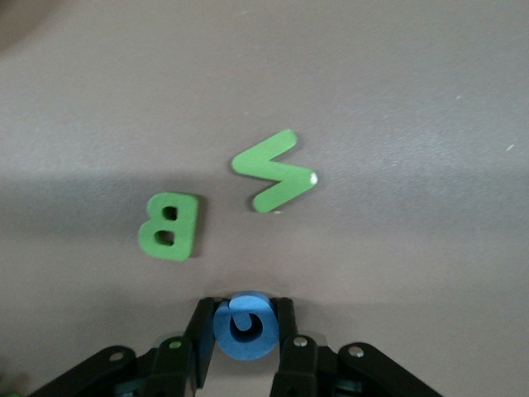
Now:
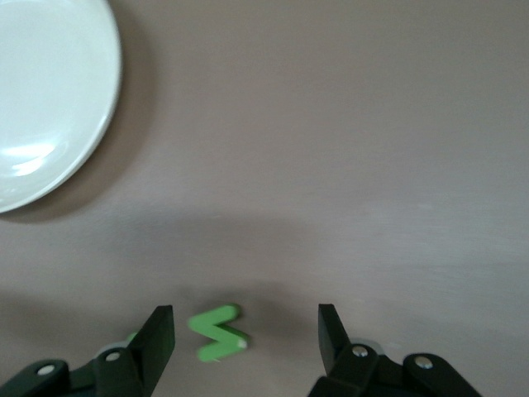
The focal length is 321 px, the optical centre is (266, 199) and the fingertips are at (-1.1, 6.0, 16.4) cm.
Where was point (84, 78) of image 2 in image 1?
out of view
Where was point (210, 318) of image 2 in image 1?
[263, 151]
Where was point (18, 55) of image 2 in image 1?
out of view
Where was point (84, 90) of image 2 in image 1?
out of view
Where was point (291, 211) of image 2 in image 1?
out of view
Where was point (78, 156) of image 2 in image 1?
out of view
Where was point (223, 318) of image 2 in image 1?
[283, 149]
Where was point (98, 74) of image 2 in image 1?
out of view
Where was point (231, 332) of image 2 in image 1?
[297, 166]
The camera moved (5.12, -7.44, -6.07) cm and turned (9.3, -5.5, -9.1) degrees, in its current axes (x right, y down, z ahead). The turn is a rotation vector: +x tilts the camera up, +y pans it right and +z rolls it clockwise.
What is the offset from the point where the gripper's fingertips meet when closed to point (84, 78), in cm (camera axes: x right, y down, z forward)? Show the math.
Match in image 1: out of view, so can't triangulate
Depth ≈ 23.8 cm
Right of the camera ≈ -13.6 cm
Down from the camera ≈ -9.1 cm
From the fingertips = (right, down, depth) − fingertips = (-13.6, -9.1, 23.8) − (-1.1, 6.0, 16.4) = (-12.5, -15.1, 7.4) cm
Between the fingers? no
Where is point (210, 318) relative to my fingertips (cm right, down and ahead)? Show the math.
Match in image 1: (263, 151)
Lens distortion: small
With the camera's turn undone = (263, 151) rotated by (-9.3, 5.5, 9.1) degrees = (297, 206)
Shift in y = 206 − 318 = -112 px
Pixels from centre = 206 − 199 = 7 px
Depth = (focal length × move down − pixels from centre × move ahead) / shift = (321 × (-7.44) − 7 × (-6.07)) / (-112) = (-2388.24 − (-42.49)) / (-112) = -2345.75 / (-112) = 20.9 cm
Right of the camera = (x − centre x) × depth / focal length = (210 − 266) × 20.9 / 321 = -3.6 cm
Down from the camera = (y − centre y) × depth / focal length = (318 − 199) × 20.9 / 321 = 7.7 cm
From the fingertips = (right, down, depth) − fingertips = (-3.6, 7.7, 20.9) − (-1.1, 6.0, 16.4) = (-2.5, 1.7, 4.5) cm
Between the fingers? no
